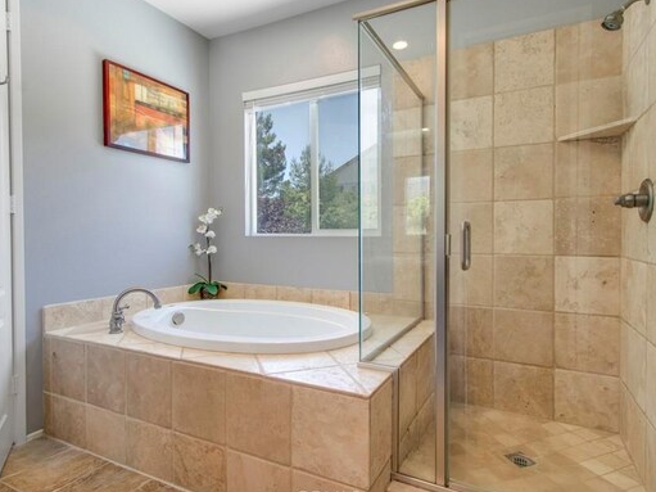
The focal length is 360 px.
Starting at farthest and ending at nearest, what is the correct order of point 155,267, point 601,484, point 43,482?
point 155,267, point 43,482, point 601,484

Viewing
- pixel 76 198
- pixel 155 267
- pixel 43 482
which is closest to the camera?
pixel 43 482

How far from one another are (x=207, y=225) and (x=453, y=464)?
2368mm

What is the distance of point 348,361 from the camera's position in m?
1.55

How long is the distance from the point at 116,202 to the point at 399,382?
2.08m

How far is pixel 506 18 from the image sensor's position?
176cm

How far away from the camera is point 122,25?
243 cm

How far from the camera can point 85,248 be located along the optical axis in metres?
2.26

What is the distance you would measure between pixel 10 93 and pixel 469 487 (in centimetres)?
273

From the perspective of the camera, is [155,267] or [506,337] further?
[155,267]

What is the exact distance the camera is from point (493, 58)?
6.16 ft

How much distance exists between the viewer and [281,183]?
2.87 m

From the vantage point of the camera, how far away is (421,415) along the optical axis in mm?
1537

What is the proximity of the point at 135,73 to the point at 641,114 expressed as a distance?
284 cm

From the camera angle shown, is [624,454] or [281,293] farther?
[281,293]

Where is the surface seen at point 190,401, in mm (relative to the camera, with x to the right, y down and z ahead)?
(-563, 642, 1570)

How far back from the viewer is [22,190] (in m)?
1.97

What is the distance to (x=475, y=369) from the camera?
6.18ft

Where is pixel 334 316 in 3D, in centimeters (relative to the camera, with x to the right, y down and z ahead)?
(5, 46, 240)

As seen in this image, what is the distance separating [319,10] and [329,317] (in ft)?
7.07

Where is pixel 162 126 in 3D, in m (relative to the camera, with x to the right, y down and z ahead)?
(-1.18, -0.86, 2.67)

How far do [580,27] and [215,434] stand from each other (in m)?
2.49
